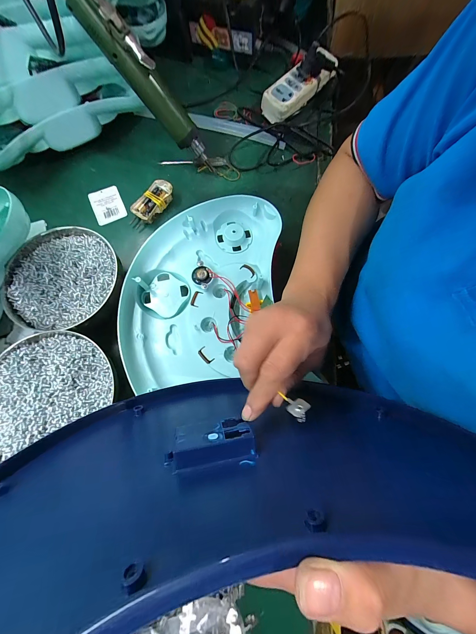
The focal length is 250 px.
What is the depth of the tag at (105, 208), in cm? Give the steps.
Opposite edges: (101, 189), (114, 222)
Actual size ~ 6.0 cm
Apparent size = sqrt((114 - 101)**2 + (222 - 189)**2) = 35 px
Distance from the camera = focal length * actual size / apparent size = 250 * 6.0 / 35 = 42.9 cm
